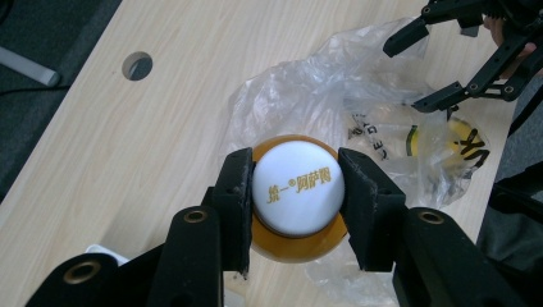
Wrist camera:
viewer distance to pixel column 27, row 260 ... 376 mm
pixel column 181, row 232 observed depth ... 64 mm
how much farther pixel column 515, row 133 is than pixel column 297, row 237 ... 874 mm
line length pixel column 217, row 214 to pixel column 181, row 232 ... 10 mm
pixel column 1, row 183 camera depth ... 1150 mm
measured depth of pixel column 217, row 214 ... 71 mm
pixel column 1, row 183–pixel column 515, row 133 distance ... 1994 mm
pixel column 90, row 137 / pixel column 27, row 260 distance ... 184 mm
